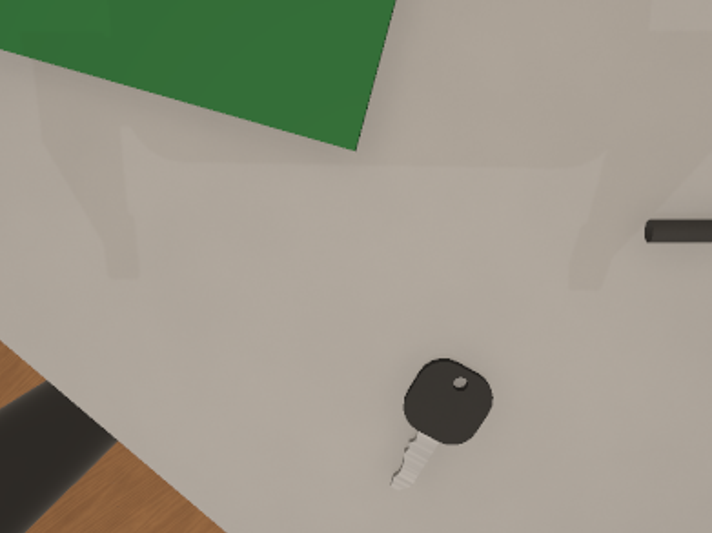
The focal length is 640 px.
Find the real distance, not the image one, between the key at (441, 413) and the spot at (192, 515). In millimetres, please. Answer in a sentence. As the crow flies, the key at (441, 413) to the spot at (192, 515) is 1157 mm.
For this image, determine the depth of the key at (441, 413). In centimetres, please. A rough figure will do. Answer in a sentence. Measured from the camera, the key at (441, 413) is 17 cm away.
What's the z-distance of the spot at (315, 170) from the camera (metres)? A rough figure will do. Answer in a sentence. The camera is separated from the spot at (315, 170) by 0.17 m.
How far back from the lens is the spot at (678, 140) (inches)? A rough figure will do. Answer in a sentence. From where the picture was taken, the spot at (678, 140) is about 6 in away.
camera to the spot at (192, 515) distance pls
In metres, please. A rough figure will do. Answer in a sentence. The depth of the spot at (192, 515) is 1.19 m.
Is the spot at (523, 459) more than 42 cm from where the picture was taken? Nope
